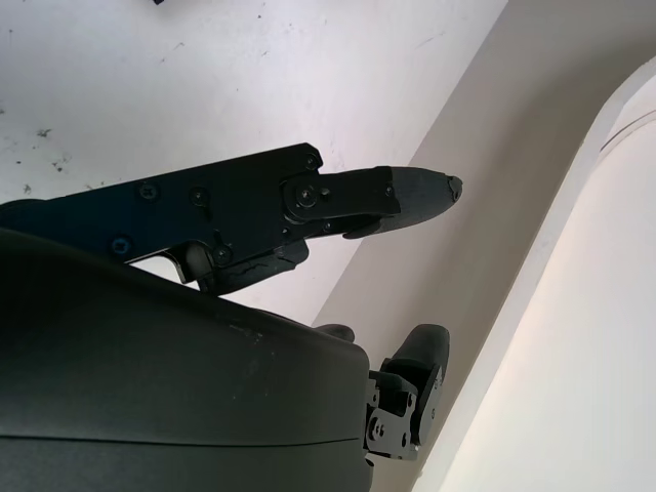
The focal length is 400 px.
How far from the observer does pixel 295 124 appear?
15.34 inches

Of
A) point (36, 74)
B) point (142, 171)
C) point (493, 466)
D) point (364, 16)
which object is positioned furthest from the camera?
point (493, 466)

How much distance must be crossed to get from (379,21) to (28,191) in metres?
0.382

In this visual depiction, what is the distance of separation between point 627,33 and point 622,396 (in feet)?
2.163

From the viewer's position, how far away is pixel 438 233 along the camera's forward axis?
70.0cm

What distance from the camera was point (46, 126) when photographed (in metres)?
0.206

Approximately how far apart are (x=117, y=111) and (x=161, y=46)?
0.154ft

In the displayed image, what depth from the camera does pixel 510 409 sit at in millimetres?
586

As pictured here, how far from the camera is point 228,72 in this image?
29.0cm

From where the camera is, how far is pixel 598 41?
0.765m

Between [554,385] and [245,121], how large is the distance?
22.43 inches

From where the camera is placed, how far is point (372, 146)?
57.9 cm

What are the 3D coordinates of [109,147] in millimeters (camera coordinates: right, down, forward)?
(-136, -60, 239)

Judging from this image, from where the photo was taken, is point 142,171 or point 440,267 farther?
point 440,267

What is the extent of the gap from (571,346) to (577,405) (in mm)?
84

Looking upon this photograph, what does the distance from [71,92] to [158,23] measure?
0.064 meters

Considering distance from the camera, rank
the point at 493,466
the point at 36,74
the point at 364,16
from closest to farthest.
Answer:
1. the point at 36,74
2. the point at 364,16
3. the point at 493,466

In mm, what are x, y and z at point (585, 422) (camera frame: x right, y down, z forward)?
(365, 258, 586)

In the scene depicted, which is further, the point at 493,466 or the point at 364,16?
the point at 493,466

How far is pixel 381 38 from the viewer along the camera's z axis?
0.464 m

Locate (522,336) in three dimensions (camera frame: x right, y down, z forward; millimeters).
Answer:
(279, 135, 605)

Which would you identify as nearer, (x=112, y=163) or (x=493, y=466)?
(x=112, y=163)

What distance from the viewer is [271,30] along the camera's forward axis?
0.308 meters
